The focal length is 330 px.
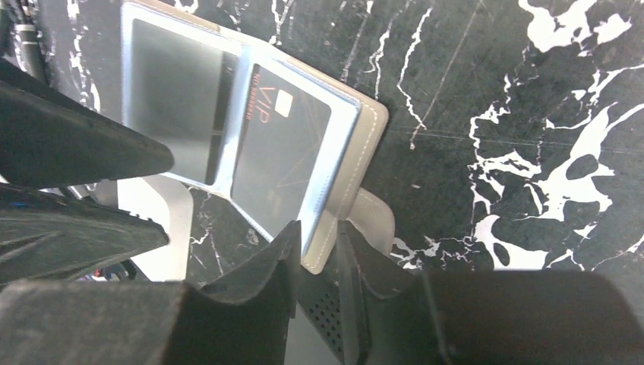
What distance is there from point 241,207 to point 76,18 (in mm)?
232

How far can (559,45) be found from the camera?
0.10 meters

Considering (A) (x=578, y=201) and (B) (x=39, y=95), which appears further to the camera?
(B) (x=39, y=95)

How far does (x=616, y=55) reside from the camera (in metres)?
0.10

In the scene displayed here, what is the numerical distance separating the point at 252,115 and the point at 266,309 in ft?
0.40

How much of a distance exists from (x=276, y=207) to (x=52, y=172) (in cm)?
10.8

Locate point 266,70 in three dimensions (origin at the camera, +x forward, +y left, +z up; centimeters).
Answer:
(15.8, 2.7, 5.6)

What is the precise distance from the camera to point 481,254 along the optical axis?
0.14 metres

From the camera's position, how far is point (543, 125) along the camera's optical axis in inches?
4.34

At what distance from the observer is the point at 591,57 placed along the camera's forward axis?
98 millimetres

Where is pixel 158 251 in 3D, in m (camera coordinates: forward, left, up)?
(0.272, 0.136, -0.054)

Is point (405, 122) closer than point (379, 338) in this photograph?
No

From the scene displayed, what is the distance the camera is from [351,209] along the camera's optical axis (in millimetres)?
166

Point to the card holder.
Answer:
(370, 122)

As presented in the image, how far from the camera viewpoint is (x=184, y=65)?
16.9 cm

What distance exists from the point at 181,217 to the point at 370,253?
0.643 feet

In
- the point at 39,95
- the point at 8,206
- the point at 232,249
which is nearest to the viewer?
the point at 8,206

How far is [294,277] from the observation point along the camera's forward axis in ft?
0.43
